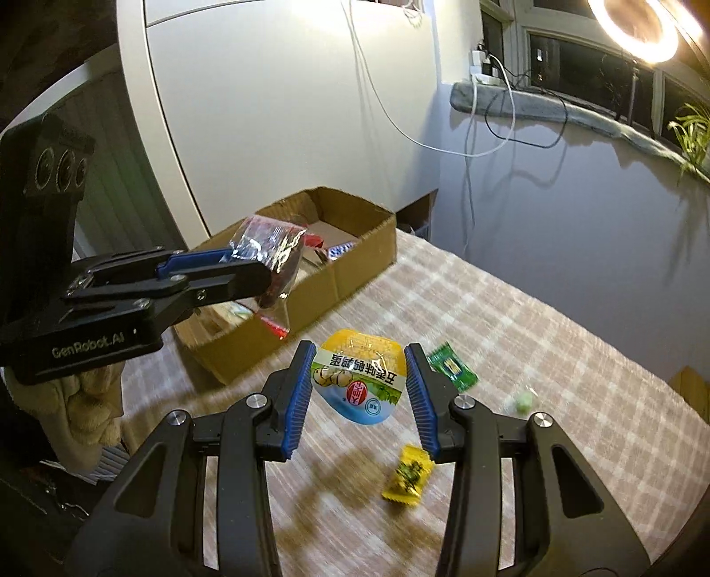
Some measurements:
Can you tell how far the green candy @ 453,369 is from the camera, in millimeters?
218

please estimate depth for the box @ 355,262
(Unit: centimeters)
28.0

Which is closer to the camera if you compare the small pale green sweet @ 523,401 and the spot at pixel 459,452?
spot at pixel 459,452

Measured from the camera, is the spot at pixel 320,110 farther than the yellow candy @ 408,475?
yes

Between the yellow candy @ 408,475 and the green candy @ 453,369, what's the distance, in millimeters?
99

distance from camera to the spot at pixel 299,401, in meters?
0.084

